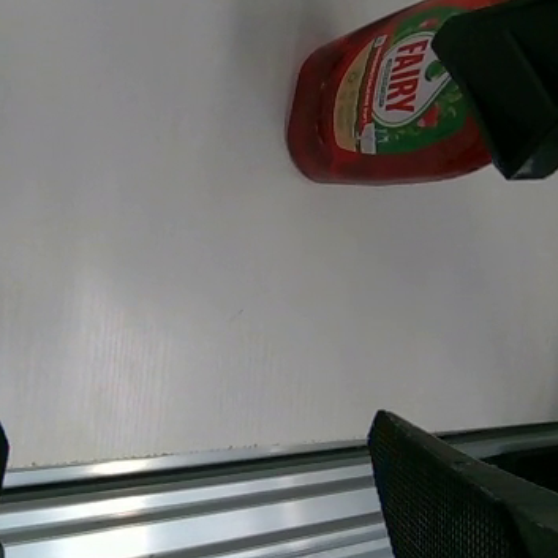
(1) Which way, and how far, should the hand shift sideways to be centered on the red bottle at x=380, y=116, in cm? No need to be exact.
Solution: 10 centimeters right.
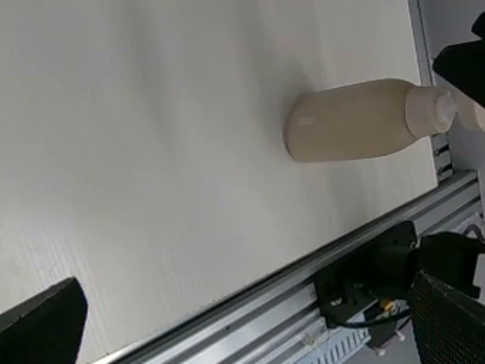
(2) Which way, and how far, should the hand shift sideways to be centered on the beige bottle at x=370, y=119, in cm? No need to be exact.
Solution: 11 centimeters right.
